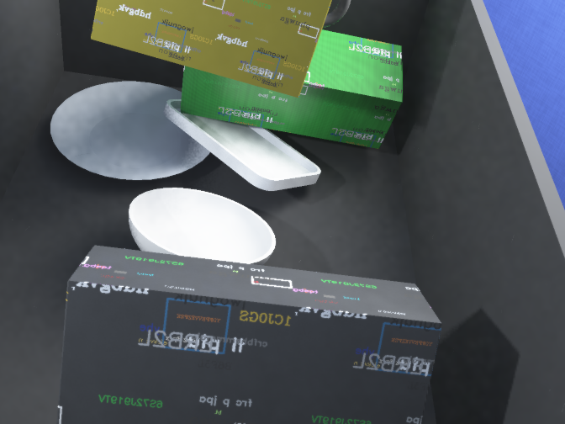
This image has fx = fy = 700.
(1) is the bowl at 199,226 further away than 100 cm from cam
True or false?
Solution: false
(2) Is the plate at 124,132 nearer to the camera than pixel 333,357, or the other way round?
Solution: pixel 333,357
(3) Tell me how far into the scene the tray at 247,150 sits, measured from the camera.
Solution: 69.0 cm
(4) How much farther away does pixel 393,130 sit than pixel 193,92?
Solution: 12.8 cm
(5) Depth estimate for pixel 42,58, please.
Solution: 70.5 cm
